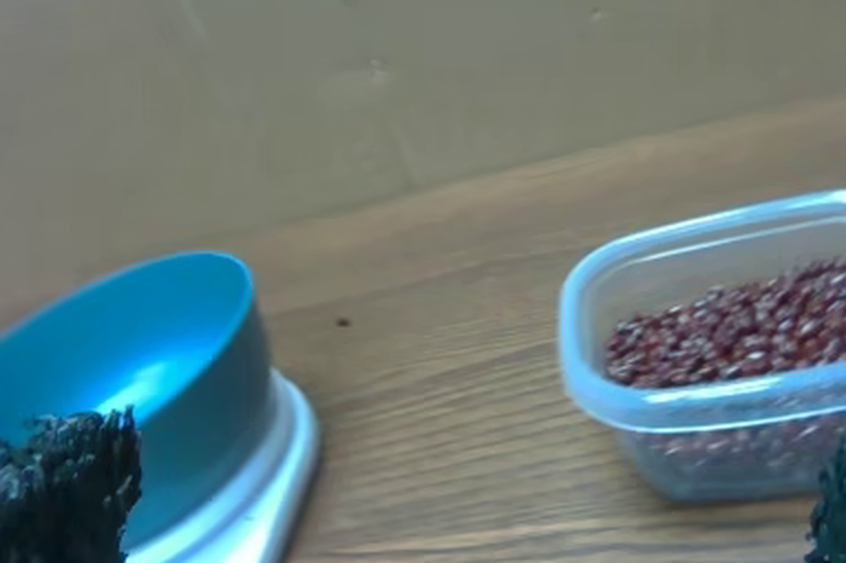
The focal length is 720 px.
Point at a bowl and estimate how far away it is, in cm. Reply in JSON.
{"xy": [732, 438], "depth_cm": 25.1}
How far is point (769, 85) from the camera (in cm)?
58.7
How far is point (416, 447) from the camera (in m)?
0.36
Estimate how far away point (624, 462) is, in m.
0.32
